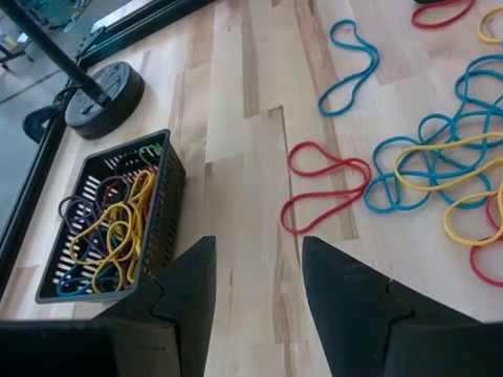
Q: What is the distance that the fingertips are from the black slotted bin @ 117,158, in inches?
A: 10.7 in
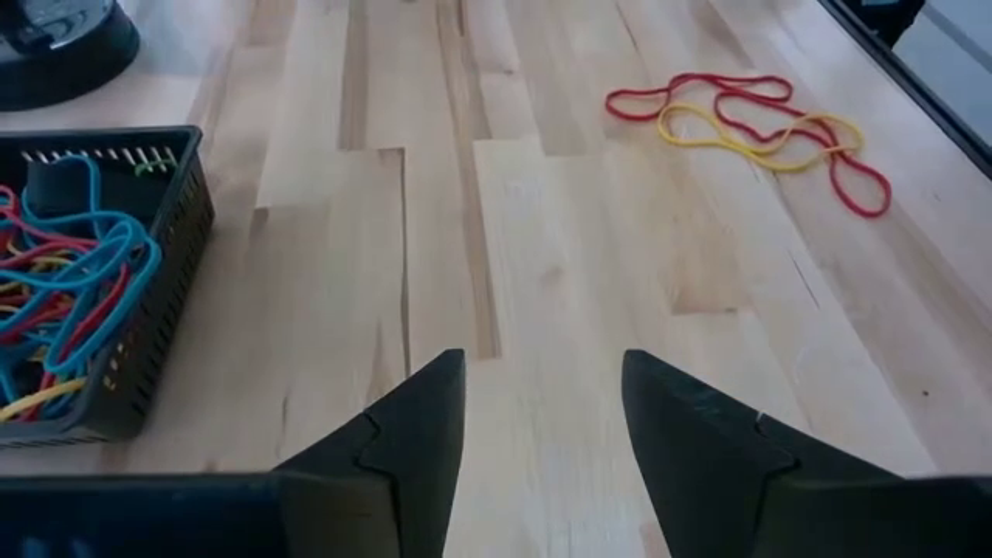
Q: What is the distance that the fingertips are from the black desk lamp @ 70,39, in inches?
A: 16.4 in
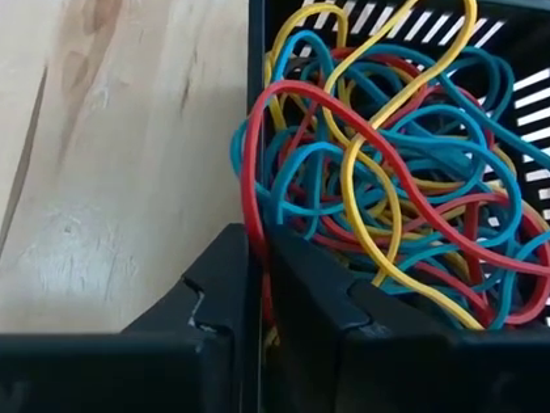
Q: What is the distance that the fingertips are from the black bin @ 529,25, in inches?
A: 4.9 in
